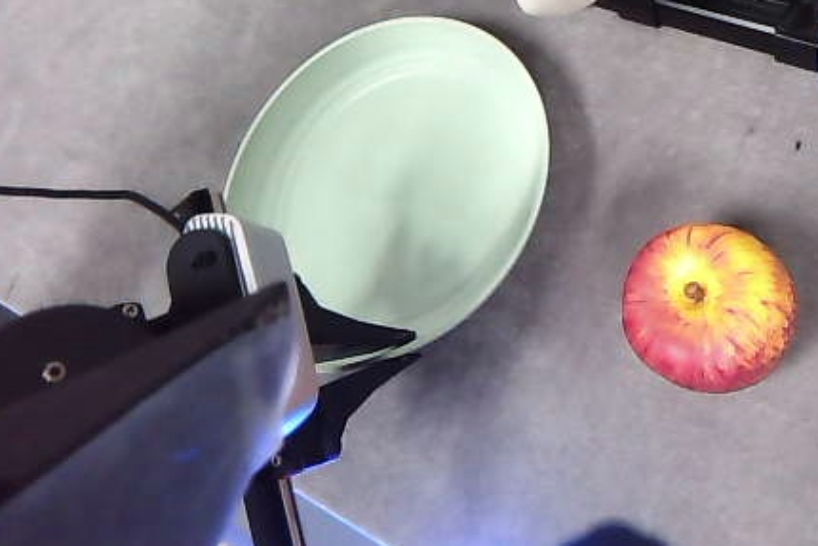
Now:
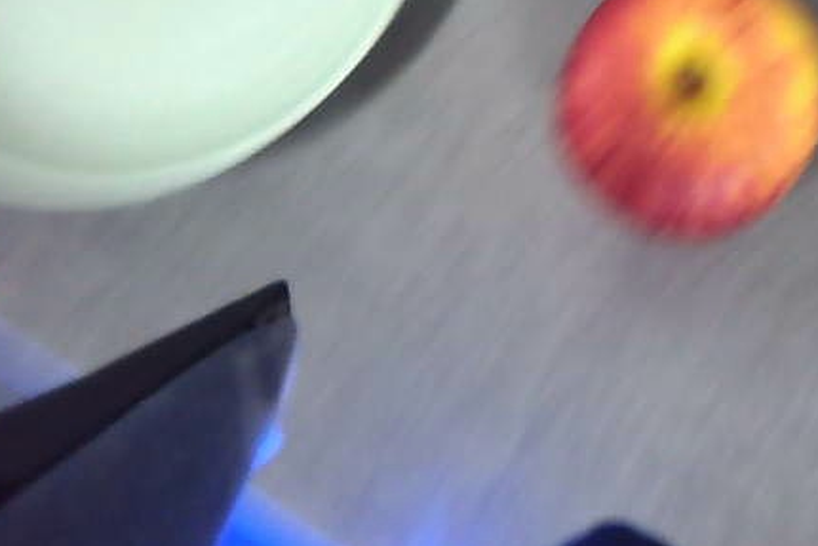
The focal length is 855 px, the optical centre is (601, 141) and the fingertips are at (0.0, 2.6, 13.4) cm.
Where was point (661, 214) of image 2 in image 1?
[688, 374]
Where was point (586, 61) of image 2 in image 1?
[632, 287]
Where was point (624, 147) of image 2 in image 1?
[660, 335]
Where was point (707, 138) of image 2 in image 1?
[709, 323]
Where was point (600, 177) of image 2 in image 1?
[649, 356]
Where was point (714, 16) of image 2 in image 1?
[700, 251]
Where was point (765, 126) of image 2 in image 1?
[743, 312]
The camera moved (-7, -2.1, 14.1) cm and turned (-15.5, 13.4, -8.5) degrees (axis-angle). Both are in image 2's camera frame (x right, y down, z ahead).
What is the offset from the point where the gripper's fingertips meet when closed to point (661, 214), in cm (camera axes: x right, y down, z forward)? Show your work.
In image 1: (688, 374)
Lens distortion: small
Without the rotation = (688, 374) rotated by (15.5, -13.4, 8.5) degrees = (470, 133)
Parallax in x = 470 - 661 = -191 px
Pixels from centre = 470 - 601 = -131 px
Depth = (focal length * move right - pixels from centre * move ahead) / parallax = (855 * (-7) - (-131) * 14.1) / (-191) = (-5985 - (-1847.1)) / (-191) = -4137.9 / (-191) = 21.7 cm
Right of the camera = (x - centre x) * depth / focal length = (661 - 601) * 21.7 / 855 = 1.5 cm
Down from the camera = (y - centre y) * depth / focal length = (214 - 141) * 21.7 / 855 = 1.9 cm
Offset = (right, down, depth) - fingertips = (1.5, 1.9, 21.7) - (0.0, 2.6, 13.4) = (1.5, -0.7, 8.3) cm
Between the fingers? no
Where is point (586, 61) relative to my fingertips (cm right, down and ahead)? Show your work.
In image 1: (632, 287)
Lens distortion: small
Without the rotation = (632, 287) rotated by (15.5, -13.4, 8.5) degrees = (425, 42)
Parallax in x = 425 - 586 = -161 px
Pixels from centre = 425 - 601 = -176 px
Depth = (focal length * move right - pixels from centre * move ahead) / parallax = (855 * (-7) - (-176) * 14.1) / (-161) = (-5985 - (-2481.6)) / (-161) = -3503.4 / (-161) = 21.8 cm
Right of the camera = (x - centre x) * depth / focal length = (586 - 601) * 21.8 / 855 = -0.4 cm
Down from the camera = (y - centre y) * depth / focal length = (61 - 141) * 21.8 / 855 = -2.0 cm
Offset = (right, down, depth) - fingertips = (-0.4, -2.0, 21.8) - (0.0, 2.6, 13.4) = (-0.4, -4.6, 8.4) cm
Between the fingers? no
